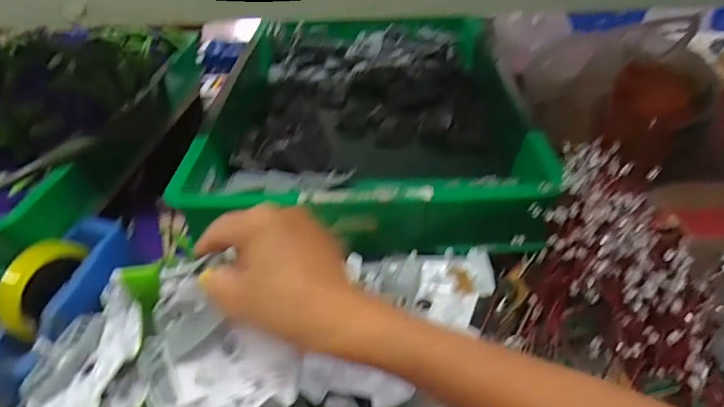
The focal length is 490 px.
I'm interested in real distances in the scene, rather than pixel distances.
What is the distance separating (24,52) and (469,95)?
2.094 ft

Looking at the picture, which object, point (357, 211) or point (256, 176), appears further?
point (256, 176)

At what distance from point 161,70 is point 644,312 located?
28.14 inches

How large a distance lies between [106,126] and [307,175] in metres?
0.269

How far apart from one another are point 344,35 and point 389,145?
31.0 centimetres

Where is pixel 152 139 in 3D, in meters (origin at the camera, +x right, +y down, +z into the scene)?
(-0.317, -0.097, 0.729)

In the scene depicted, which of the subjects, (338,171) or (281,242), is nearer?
(281,242)

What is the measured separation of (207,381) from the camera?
12.74 inches

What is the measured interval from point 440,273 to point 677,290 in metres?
0.184

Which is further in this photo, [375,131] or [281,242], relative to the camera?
[375,131]

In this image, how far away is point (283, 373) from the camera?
29.6 centimetres

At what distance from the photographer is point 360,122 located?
0.690m

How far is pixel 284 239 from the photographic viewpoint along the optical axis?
0.873 ft

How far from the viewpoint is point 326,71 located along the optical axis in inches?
32.14

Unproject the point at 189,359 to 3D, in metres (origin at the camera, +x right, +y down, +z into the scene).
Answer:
(-0.116, 0.105, 0.327)

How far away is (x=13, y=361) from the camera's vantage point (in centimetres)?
43.3

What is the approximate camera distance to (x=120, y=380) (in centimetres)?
37.6

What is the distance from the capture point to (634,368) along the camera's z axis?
369 millimetres

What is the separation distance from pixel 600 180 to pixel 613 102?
6.17 inches

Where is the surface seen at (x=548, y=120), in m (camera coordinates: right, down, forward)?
(0.246, -0.110, 0.645)

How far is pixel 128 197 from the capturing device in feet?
2.191

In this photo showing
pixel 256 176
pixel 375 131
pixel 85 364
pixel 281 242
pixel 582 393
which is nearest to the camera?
pixel 582 393

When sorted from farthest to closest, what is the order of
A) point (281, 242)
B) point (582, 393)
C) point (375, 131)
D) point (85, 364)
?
point (375, 131), point (85, 364), point (281, 242), point (582, 393)
